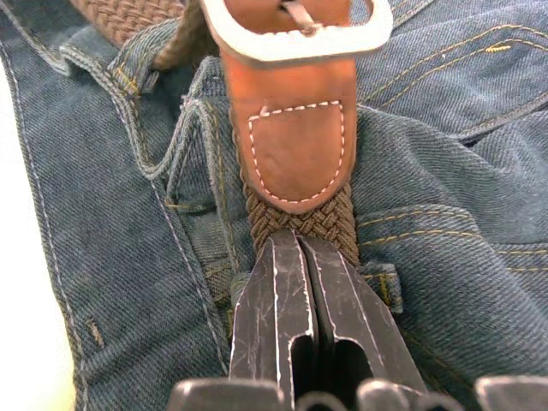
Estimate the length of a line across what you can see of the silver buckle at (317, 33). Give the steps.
True size ≈ 4.2 cm
Edges: (211, 33), (390, 33)
Apparent size = 390 − 211 = 179 px
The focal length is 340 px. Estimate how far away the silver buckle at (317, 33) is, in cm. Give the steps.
Distance from the camera = focal length × true size ÷ apparent size = 340 × 4.2 ÷ 179 = 8.0 cm
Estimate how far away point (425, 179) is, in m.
0.10
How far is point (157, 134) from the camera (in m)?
0.12
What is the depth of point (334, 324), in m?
0.06
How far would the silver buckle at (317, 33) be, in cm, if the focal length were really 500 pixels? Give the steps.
Distance from the camera = focal length × true size ÷ apparent size = 500 × 4.2 ÷ 179 = 11.7 cm
